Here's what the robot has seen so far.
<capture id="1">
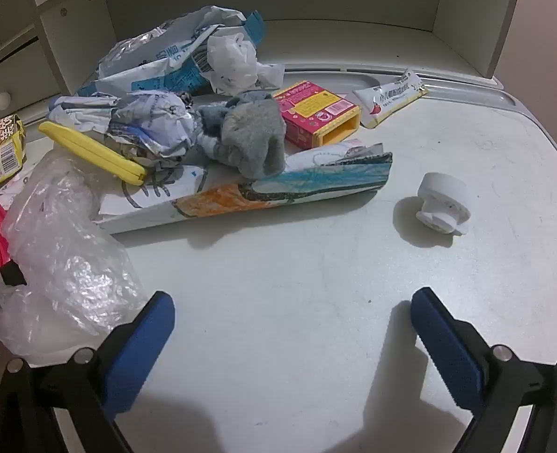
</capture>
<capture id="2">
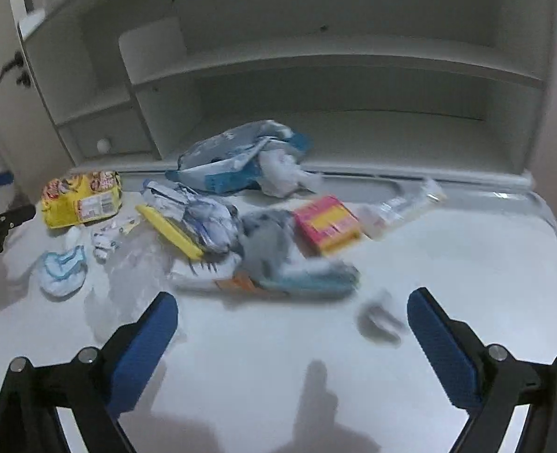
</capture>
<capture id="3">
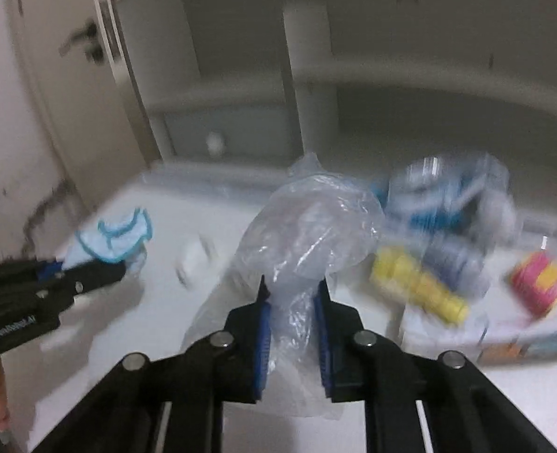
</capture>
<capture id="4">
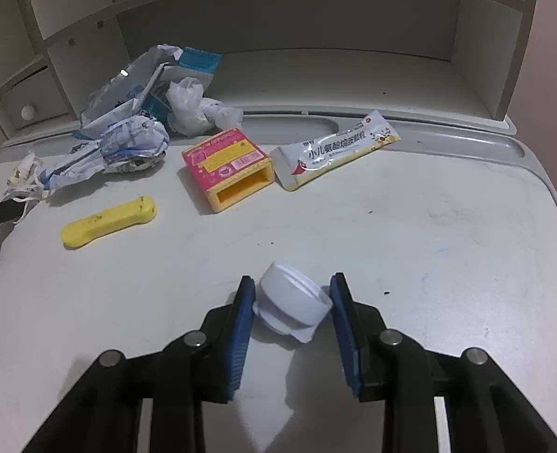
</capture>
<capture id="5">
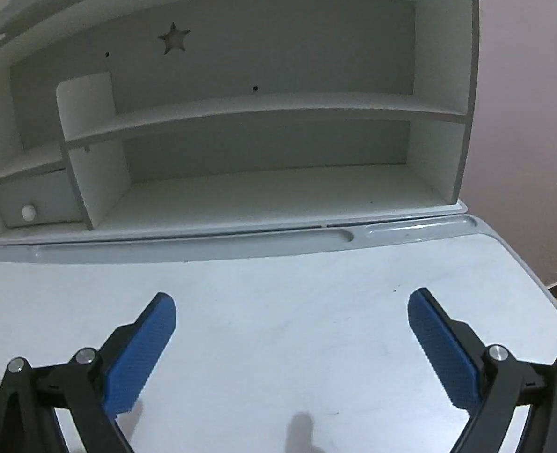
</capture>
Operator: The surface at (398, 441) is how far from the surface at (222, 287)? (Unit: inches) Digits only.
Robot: 7.8
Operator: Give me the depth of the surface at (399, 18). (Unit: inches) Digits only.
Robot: 14.0
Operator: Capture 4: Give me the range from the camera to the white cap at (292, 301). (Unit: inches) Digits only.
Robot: 3.9
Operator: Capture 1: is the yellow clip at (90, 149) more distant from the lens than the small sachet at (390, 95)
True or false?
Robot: false
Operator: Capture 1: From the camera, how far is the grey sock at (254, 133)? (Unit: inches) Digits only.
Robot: 3.8
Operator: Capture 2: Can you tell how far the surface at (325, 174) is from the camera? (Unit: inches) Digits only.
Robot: 11.3
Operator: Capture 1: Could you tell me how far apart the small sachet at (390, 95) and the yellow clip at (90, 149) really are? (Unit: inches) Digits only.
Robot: 7.7
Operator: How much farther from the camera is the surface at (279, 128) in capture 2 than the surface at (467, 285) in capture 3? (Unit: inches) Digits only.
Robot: 4.3
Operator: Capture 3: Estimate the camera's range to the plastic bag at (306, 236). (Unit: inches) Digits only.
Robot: 4.9
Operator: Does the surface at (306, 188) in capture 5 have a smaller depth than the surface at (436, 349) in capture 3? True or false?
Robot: false
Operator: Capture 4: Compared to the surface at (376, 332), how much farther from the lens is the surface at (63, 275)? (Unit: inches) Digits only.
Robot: 2.7
